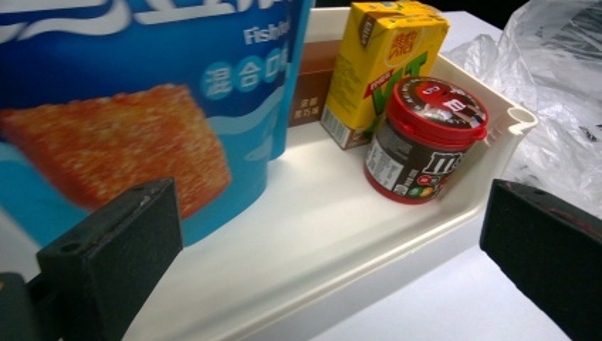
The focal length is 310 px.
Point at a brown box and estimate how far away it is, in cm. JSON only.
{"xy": [320, 51], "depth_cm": 27.5}
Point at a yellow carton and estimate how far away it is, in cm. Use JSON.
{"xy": [395, 30], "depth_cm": 19.7}
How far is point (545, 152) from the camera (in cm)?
23.7
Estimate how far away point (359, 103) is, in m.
0.234
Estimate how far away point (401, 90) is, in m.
0.207
